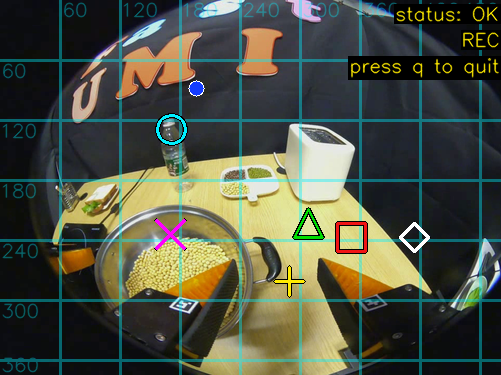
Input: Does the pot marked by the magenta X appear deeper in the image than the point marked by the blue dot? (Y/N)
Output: N
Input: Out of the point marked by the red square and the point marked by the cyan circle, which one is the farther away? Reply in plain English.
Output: From the camera's viewpoint, the farther of the point marked by the red square and the point marked by the cyan circle is the point marked by the cyan circle.
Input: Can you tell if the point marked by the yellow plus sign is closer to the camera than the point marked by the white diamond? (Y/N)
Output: Y
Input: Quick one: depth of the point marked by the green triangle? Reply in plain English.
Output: The camera sees the point marked by the green triangle at a depth of 12.9 inches.
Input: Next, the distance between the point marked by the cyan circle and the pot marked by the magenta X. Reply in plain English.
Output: distance from the point marked by the cyan circle to the pot marked by the magenta X is roughly 11.3 inches
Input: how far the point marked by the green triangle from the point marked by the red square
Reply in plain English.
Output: As the crow flies, the point marked by the green triangle to the point marked by the red square is 3.9 inches.
